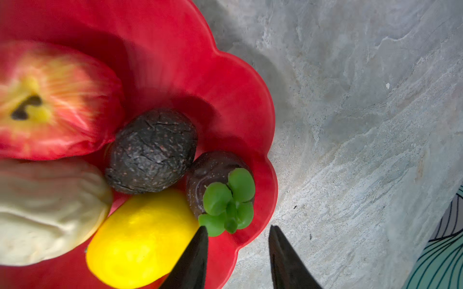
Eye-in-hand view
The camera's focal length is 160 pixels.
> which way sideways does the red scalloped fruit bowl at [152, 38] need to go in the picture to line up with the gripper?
right
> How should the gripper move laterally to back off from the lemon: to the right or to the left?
right
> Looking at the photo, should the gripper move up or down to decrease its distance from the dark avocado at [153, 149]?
up
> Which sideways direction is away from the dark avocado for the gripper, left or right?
right
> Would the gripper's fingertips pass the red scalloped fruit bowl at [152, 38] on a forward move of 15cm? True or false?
true
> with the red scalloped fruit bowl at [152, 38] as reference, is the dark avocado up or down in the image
down
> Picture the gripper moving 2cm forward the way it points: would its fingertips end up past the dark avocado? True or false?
false
